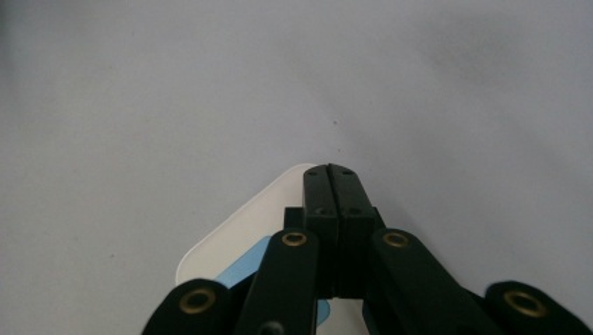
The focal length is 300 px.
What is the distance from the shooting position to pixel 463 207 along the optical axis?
130 mm

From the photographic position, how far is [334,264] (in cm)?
7.6

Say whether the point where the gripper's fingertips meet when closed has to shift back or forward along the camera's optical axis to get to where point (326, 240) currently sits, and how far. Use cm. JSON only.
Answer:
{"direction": "back", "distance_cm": 3.7}

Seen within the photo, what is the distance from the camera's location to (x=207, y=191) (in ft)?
0.488

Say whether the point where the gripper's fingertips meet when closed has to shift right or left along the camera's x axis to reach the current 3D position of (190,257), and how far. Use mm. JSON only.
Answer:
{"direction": "left", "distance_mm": 47}

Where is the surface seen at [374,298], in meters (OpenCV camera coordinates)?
(0.018, 0.030, 0.069)

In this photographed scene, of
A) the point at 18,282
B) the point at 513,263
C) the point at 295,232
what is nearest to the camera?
the point at 295,232

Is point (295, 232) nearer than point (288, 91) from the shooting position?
Yes

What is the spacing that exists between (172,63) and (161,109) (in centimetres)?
3.2

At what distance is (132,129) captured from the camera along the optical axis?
16.9cm

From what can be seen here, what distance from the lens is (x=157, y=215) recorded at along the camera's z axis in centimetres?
14.8

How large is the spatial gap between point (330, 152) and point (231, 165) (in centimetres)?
5.0

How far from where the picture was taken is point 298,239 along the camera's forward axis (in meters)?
0.072

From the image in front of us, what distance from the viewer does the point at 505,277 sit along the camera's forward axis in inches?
4.68

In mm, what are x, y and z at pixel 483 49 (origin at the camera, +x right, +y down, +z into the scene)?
(98, -62, 157)

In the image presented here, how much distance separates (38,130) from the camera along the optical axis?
0.177 meters

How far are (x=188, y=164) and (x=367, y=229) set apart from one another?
0.362 feet

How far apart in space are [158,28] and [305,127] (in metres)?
0.123

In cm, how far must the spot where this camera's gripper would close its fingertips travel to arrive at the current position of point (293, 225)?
2.9

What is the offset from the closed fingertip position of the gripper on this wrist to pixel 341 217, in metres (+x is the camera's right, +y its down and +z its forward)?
(0.003, 0.004, -0.037)

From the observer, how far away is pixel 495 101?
14.6cm

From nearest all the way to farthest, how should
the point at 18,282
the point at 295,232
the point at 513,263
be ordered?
the point at 295,232, the point at 513,263, the point at 18,282

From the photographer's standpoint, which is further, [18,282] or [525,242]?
[18,282]

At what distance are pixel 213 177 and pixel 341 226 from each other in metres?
0.092

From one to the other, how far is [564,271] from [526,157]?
0.048m

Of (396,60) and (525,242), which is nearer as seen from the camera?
(525,242)

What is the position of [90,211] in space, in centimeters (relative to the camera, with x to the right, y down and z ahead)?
(-10.5, 2.2, 15.4)
